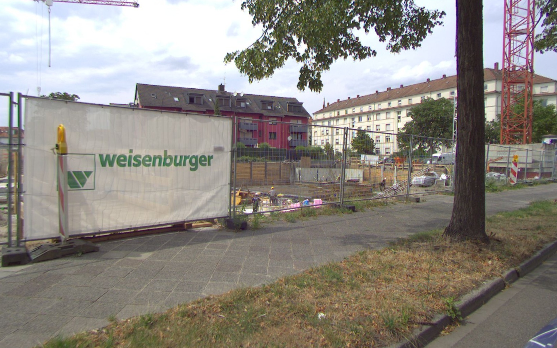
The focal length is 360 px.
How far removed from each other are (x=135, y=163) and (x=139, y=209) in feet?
2.26

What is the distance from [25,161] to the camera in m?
4.32

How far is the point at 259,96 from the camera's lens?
244ft

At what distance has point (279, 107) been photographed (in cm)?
7255

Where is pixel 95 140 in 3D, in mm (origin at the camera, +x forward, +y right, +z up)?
(4904, -2580, 460)

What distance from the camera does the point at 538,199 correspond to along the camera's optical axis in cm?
1232

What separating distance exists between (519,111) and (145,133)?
48.7 m

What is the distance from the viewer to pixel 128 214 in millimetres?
5336

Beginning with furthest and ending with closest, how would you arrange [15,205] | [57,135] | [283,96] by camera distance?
[283,96] → [57,135] → [15,205]

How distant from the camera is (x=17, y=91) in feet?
13.8

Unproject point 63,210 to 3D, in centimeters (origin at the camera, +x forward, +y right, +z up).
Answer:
(460, -285, -47)

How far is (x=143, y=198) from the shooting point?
217 inches

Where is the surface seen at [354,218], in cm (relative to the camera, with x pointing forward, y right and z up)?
(786, 158, -89)

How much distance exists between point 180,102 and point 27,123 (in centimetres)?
6021

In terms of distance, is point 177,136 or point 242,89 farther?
point 242,89

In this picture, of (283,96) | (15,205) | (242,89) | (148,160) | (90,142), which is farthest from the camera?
(283,96)

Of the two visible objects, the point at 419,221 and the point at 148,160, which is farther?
the point at 419,221

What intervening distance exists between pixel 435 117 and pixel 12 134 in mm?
56525

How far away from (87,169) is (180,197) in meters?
1.56

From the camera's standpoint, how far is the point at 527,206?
33.7 feet

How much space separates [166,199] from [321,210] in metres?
3.93

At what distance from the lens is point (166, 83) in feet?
216

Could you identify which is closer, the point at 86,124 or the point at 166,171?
the point at 86,124
